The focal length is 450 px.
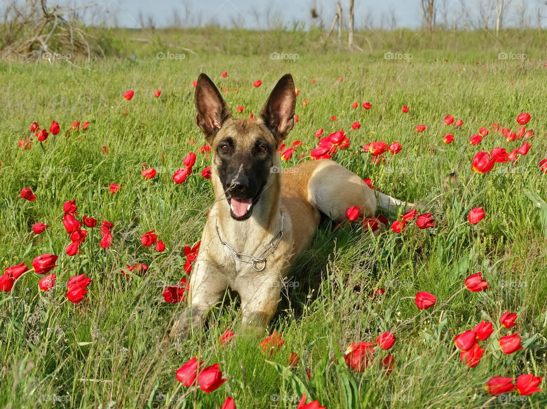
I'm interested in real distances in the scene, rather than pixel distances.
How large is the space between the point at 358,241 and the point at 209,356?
75.1 inches

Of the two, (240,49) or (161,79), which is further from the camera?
(240,49)

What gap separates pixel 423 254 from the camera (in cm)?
309

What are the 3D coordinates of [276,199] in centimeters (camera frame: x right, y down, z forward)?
(2, -4, 318)

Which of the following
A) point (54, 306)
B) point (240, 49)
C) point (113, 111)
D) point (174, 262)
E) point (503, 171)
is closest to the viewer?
point (54, 306)

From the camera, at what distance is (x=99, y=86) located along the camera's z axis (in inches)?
294

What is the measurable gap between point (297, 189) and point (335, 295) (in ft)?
5.76

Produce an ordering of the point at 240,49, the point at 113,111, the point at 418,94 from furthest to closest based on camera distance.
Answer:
the point at 240,49
the point at 418,94
the point at 113,111

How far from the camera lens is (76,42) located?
11.6 metres

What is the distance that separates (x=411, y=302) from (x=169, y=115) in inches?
164

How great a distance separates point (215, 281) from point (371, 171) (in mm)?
2087

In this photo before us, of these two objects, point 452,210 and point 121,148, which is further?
point 121,148

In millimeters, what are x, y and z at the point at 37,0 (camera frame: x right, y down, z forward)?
(-5651, -4887, 10867)

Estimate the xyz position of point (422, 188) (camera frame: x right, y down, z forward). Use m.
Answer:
(1.30, -0.14, 3.96)

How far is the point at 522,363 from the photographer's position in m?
2.23

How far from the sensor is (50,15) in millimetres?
10906

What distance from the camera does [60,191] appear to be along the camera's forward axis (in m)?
3.83

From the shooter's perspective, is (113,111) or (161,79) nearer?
(113,111)

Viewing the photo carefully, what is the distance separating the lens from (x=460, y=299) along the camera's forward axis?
2564 millimetres

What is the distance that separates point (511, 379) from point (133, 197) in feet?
9.55

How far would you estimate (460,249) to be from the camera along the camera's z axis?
302 centimetres

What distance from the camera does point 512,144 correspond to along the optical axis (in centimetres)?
466

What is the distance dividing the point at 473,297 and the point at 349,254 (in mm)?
852
